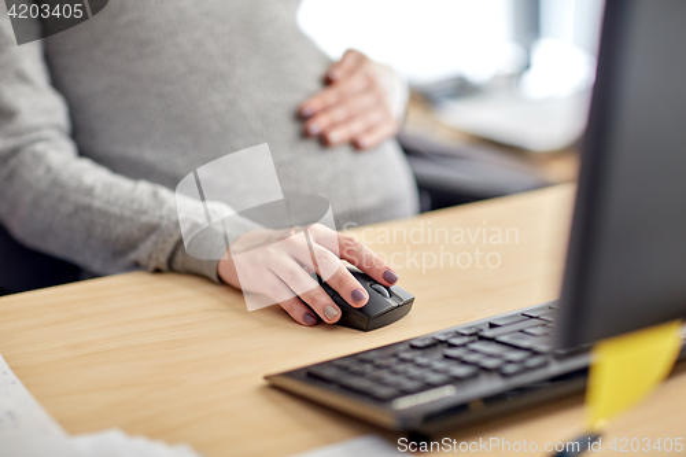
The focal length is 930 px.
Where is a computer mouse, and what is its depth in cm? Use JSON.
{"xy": [375, 306], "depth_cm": 78.2}
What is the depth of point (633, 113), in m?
0.554
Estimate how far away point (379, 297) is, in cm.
79.1
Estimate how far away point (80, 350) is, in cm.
76.0
